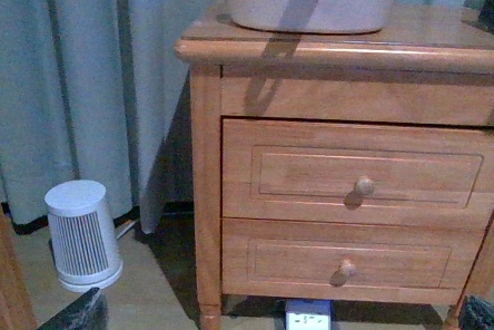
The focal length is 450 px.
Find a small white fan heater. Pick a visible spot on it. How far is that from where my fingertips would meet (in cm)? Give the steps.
Where the fingertips would meet: at (281, 308), depth ≈ 10.2 cm
Small white fan heater: at (86, 255), depth ≈ 85.8 cm
Forward = object depth − fingertip depth = 85.8 − 10.2 = 75.6 cm
Right of the fingertips ≈ -31.2 cm
Down from the fingertips ≈ 5.8 cm
Total distance = √(forward² + right² + down²) = √(75.6² + (-31.2)² + 5.8²) = 82.0 cm
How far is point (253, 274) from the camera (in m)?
0.700
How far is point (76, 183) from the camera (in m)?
0.882
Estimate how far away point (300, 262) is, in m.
0.680
